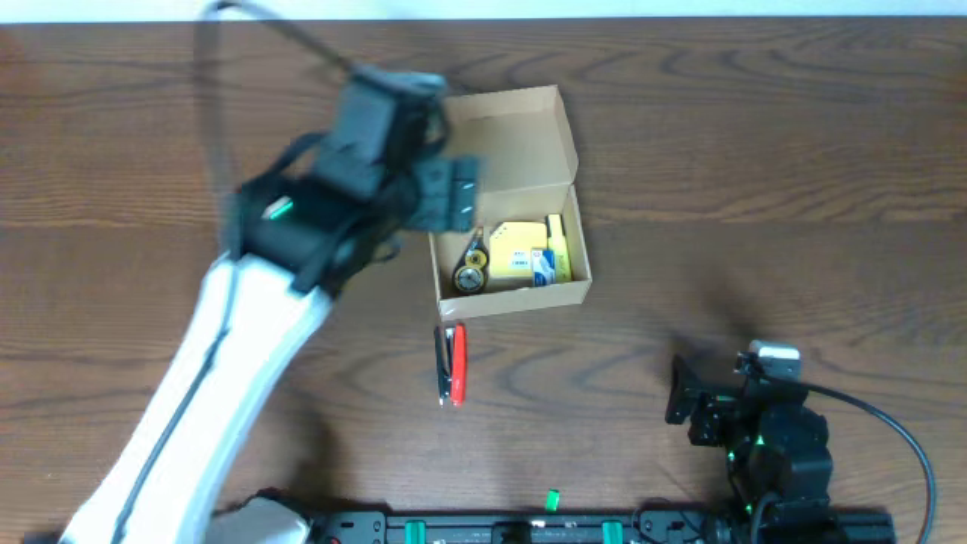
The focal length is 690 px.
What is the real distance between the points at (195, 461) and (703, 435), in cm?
53.2
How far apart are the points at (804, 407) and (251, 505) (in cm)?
51.6
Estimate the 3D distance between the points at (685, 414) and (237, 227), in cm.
52.4
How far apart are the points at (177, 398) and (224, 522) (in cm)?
20.1
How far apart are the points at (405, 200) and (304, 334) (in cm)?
14.7
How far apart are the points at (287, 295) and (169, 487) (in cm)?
12.5
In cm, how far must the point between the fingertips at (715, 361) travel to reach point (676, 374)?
5.6
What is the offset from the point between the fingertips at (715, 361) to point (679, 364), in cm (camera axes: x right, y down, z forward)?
-5.2, -0.1, -3.3
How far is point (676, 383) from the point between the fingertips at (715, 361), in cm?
6.2
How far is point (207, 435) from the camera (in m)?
0.394
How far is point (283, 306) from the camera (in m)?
0.407
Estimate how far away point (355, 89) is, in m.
0.447
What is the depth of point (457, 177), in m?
0.603
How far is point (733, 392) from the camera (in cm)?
72.3
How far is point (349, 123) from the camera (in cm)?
45.4
